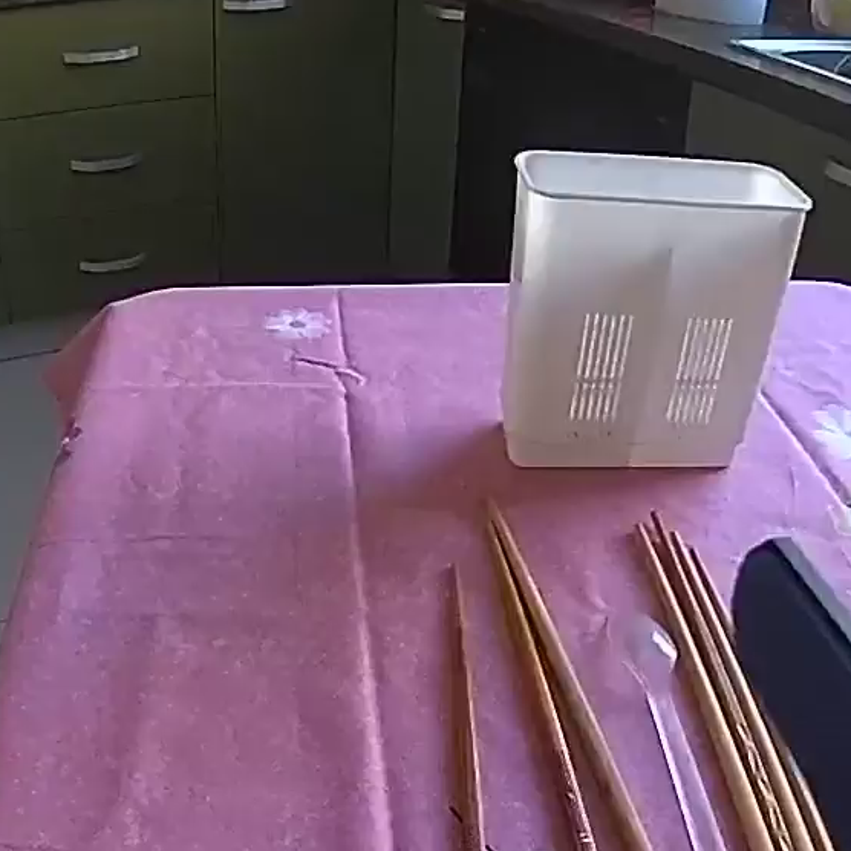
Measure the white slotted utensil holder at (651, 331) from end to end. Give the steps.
True size ≈ 16.7 cm
Opposite edges: (644, 467), (665, 157)
Apparent size = √((665 − 644)² + (467 − 157)²) = 311 px
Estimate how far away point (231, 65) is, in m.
1.87
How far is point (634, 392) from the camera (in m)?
0.47
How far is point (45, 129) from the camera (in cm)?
177.4
